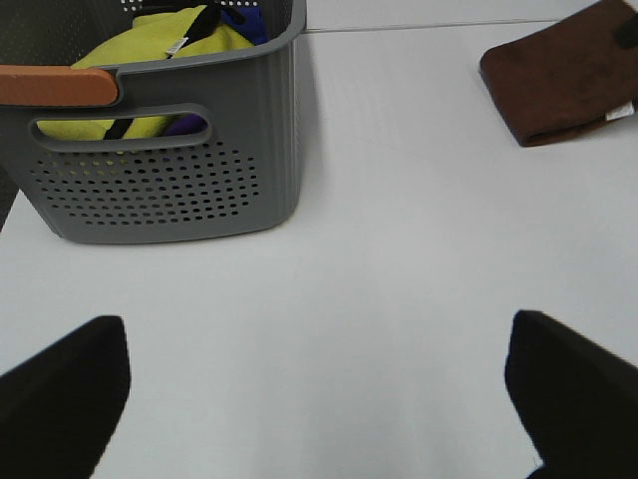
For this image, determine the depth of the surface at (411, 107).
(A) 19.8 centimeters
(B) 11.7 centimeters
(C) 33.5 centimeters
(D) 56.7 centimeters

D

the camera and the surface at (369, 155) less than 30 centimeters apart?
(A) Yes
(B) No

B

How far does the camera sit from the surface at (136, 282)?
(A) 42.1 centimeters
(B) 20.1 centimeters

A

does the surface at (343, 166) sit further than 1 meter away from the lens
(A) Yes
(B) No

B

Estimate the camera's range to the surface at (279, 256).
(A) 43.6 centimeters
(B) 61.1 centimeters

A

